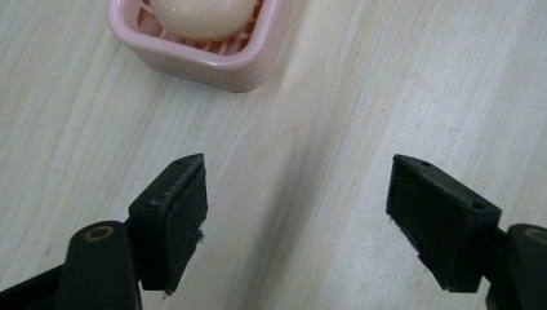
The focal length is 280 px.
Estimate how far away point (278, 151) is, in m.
0.163
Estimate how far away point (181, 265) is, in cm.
7.6
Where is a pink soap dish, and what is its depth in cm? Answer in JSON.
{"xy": [230, 63], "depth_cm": 13.4}
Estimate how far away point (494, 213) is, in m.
0.065
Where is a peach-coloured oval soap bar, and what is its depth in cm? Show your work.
Pixel: (205, 21)
Endpoints: (159, 20), (248, 20)
Size in the image = 248 - 159 = 89 px
True size: about 4.3 cm
Depth = focal length * true size / size in the image = 280 * 4.3 / 89 = 13.5 cm
